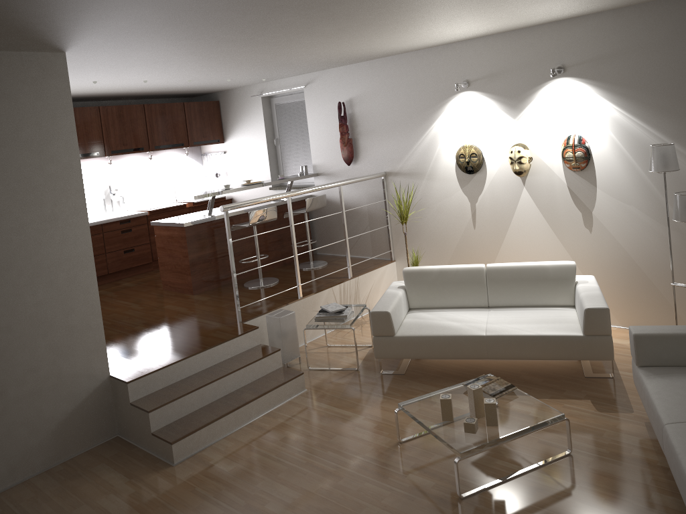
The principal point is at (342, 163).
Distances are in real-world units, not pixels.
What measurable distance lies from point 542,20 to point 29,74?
13.5 ft

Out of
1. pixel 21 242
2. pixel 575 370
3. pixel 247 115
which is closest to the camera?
pixel 21 242

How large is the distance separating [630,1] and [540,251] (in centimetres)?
240

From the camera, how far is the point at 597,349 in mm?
4202

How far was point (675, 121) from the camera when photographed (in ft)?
15.7

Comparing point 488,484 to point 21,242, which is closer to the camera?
point 488,484

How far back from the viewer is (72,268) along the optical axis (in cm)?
411

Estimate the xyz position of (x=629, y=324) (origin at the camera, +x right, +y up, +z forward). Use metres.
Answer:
(2.54, -1.43, 5.20)

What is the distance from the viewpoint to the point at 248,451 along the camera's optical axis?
387 cm

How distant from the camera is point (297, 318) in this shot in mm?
5685

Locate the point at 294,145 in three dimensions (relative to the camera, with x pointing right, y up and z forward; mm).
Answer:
(-662, 241, 7992)

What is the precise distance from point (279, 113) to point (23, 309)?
472 cm

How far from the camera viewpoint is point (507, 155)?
5.78m

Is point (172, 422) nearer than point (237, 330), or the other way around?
point (172, 422)

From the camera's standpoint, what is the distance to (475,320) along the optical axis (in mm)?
4714

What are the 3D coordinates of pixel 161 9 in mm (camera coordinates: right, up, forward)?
(-985, 836, 3177)

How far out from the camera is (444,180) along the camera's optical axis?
20.7ft

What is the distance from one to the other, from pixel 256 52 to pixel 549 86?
2691 millimetres

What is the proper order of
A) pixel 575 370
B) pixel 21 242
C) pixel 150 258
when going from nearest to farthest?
1. pixel 21 242
2. pixel 575 370
3. pixel 150 258

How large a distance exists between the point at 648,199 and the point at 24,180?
4.84m

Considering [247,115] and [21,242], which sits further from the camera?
[247,115]

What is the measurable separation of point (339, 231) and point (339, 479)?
13.4ft

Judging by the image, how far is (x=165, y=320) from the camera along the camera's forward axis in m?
5.48
